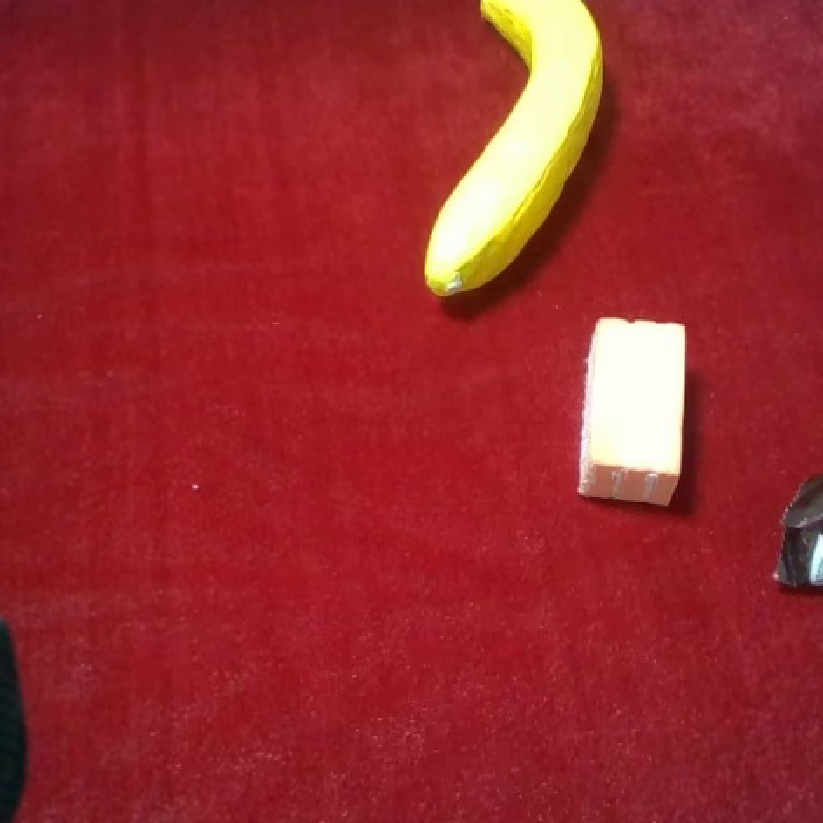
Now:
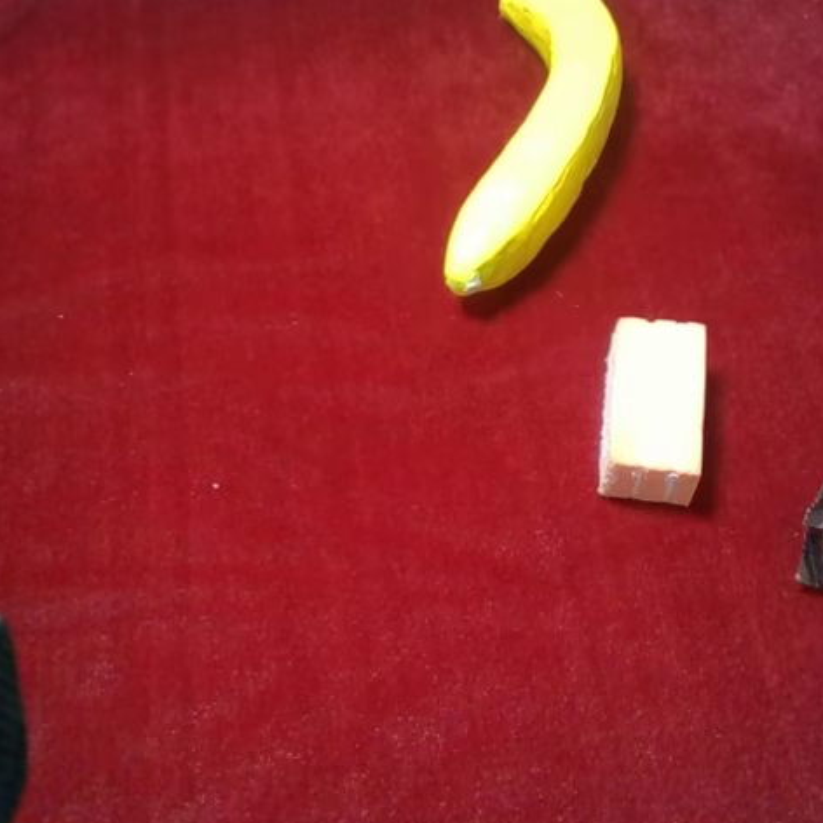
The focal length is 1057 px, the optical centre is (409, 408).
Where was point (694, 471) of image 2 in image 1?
[673, 471]
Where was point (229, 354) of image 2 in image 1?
[209, 355]
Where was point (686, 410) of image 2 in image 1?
[665, 410]
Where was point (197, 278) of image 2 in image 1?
[177, 278]
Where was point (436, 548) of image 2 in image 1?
[417, 548]
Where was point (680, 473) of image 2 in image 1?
[660, 473]
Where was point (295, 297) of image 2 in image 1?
[276, 297]
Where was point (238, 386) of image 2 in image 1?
[218, 386]
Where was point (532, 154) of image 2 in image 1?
[512, 155]
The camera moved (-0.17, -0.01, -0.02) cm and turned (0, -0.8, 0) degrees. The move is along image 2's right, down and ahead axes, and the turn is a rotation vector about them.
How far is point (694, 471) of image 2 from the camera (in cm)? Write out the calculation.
In image 1: (673, 471)
Lens distortion: small
Corrected for the turn = (673, 471) rotated by (0, 0.8, 0) degrees = (689, 471)
Shift in x = 689 - 694 = -5 px, too small to triangulate
Depth ≈ 36.7 cm
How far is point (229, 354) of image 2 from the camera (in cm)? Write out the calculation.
In image 1: (209, 355)
Lens distortion: small
Corrected for the turn = (209, 355) rotated by (0, 0.8, 0) degrees = (224, 355)
Shift in x = 224 - 229 = -5 px, too small to triangulate
Depth ≈ 42.8 cm
